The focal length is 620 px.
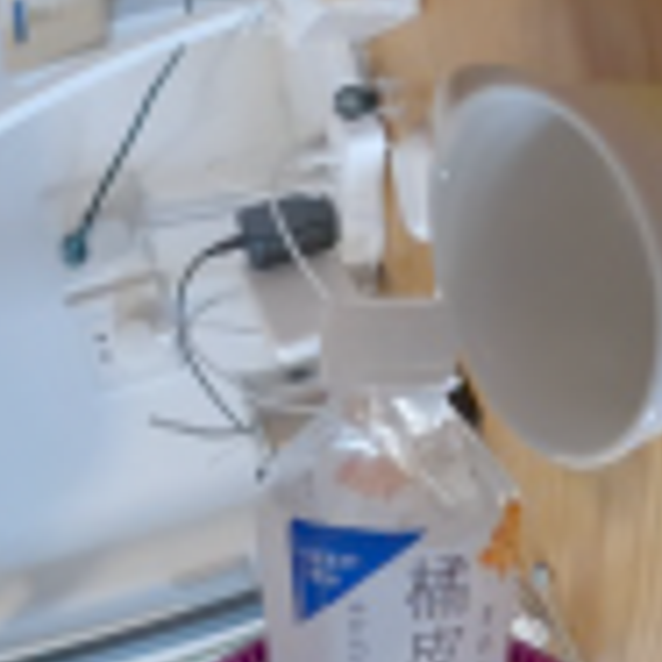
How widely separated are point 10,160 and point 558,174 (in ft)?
1.43

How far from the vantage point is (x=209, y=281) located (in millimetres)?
509

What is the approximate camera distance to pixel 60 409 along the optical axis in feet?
1.65

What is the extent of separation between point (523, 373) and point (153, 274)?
391 mm

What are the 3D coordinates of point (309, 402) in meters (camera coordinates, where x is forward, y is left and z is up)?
(0.408, 0.014, -0.046)

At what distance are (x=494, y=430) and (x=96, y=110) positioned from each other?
0.38 metres

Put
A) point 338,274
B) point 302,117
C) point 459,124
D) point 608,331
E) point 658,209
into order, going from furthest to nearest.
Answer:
1. point 302,117
2. point 338,274
3. point 608,331
4. point 459,124
5. point 658,209

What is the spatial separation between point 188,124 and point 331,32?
19.6 centimetres

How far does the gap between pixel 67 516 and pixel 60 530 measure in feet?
0.06

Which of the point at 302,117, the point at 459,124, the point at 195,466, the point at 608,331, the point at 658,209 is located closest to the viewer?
the point at 658,209

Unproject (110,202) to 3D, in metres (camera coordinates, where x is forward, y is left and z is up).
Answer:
(0.472, 0.178, 0.105)

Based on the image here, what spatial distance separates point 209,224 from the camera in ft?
1.65

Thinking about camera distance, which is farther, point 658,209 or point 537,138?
point 537,138

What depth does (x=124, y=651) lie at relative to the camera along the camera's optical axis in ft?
1.74

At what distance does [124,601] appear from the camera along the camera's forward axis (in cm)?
56.5

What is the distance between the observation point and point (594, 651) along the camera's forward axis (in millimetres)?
295

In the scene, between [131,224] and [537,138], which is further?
[131,224]

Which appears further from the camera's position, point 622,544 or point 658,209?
point 622,544

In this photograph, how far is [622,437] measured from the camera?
0.12 meters

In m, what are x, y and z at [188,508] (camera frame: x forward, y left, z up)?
(0.561, 0.137, -0.165)

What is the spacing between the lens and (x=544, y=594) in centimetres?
33.5

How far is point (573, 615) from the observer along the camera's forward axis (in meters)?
0.31

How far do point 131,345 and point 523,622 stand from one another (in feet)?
1.20
